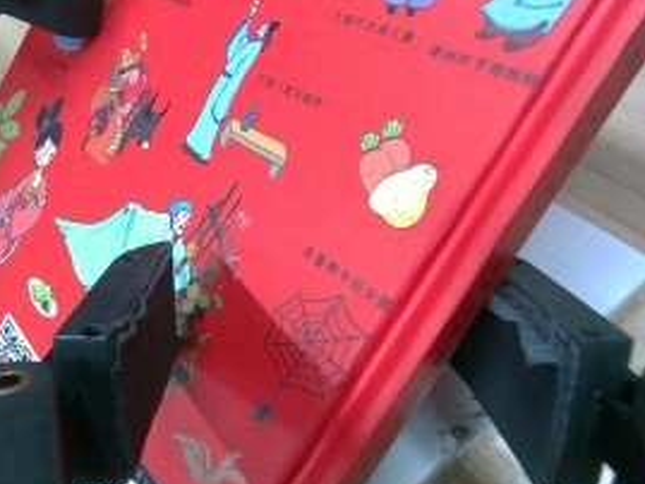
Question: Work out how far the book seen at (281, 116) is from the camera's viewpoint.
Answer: approx. 95 mm

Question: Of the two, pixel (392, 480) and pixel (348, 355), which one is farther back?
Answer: pixel (392, 480)

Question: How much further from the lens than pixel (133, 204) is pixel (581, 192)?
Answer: approx. 44 mm

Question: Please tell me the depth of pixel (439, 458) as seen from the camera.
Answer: approx. 116 mm

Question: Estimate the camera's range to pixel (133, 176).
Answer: approx. 119 mm

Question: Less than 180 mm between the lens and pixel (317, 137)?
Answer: yes

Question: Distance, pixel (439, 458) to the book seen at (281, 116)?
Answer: approx. 80 mm

